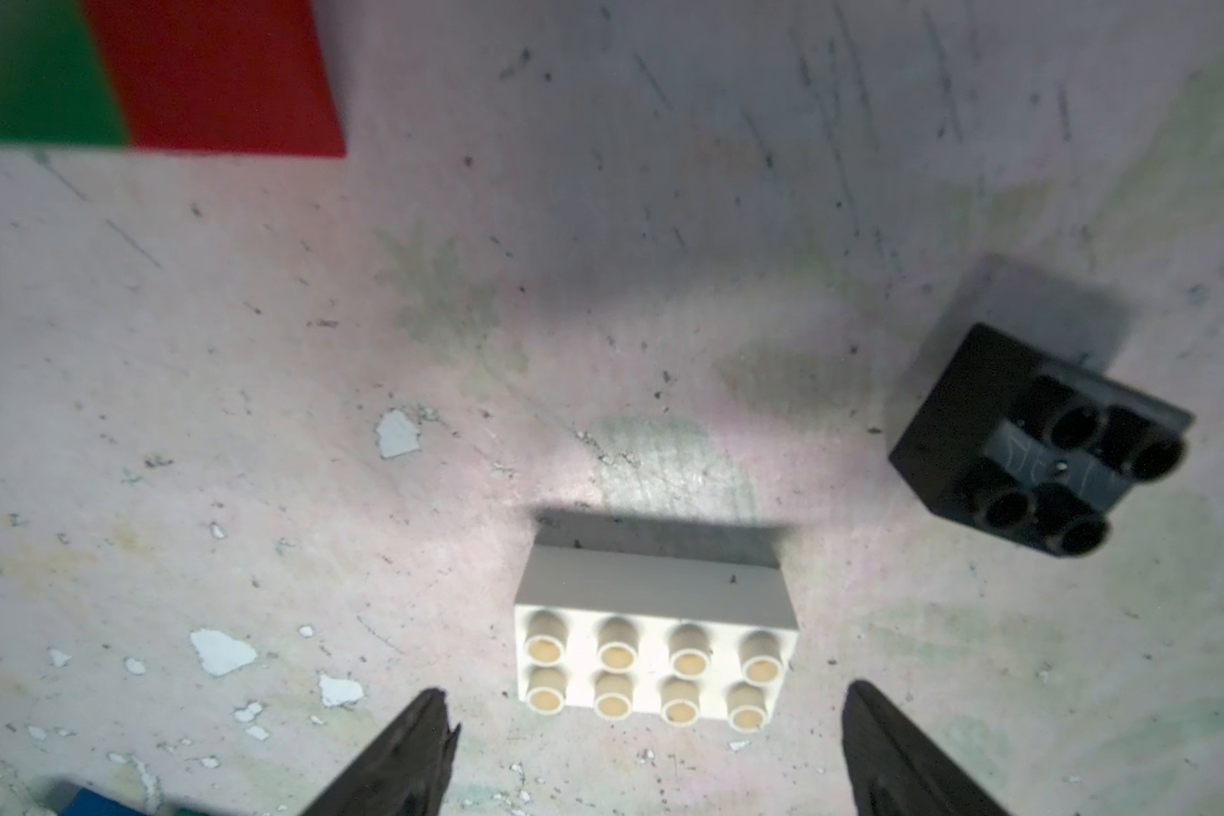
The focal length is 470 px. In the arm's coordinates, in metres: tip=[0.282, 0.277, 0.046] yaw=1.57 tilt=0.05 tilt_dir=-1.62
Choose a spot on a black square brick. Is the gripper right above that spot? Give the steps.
Black square brick: pixel (1033, 441)
Spot straight below the gripper: (641, 644)
Offset right in the image: about 0.068 m
Offset up in the image: about 0.049 m
Image right, in the arm's axes = (cos(yaw), sin(yaw)) = (cos(1.57), sin(1.57)) = (0.001, 1.000)
Image up, in the arm's axes = (-sin(yaw), cos(yaw)) = (-1.000, 0.001)
Move = offset right * image right + offset up * image up = 0.068 * (0.001, 1.000) + 0.049 * (-1.000, 0.001) = (-0.049, 0.068) m
Goal = tip + move = (0.282, 0.277) + (-0.049, 0.068) = (0.233, 0.345) m
Distance to move = sqrt((-0.049)^2 + 0.068^2) = 0.084 m
Lined up (within 0.02 m)? 0.084 >= 0.02, so no
